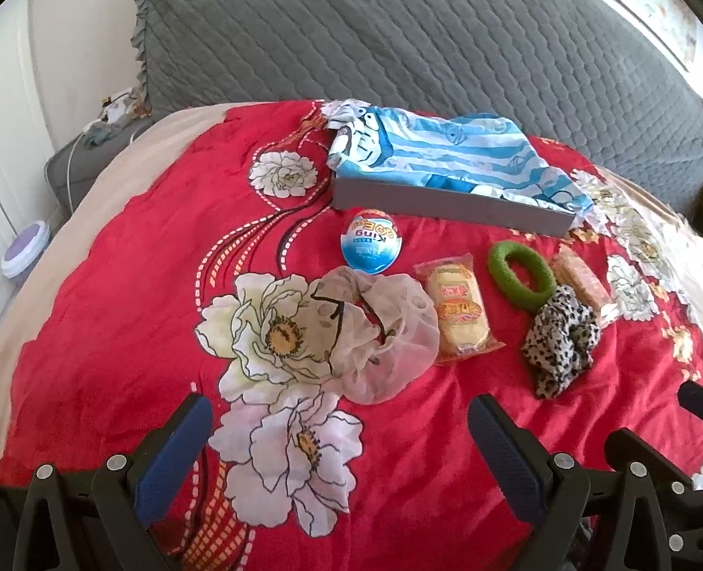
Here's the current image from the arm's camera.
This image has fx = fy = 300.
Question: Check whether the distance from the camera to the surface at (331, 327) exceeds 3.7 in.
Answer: Yes

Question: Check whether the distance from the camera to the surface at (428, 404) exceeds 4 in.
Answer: Yes

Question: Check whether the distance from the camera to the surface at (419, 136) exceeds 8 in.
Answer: Yes

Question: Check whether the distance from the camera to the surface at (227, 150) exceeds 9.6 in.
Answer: Yes

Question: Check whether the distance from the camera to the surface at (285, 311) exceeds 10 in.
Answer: No

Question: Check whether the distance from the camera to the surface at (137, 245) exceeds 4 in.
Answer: Yes

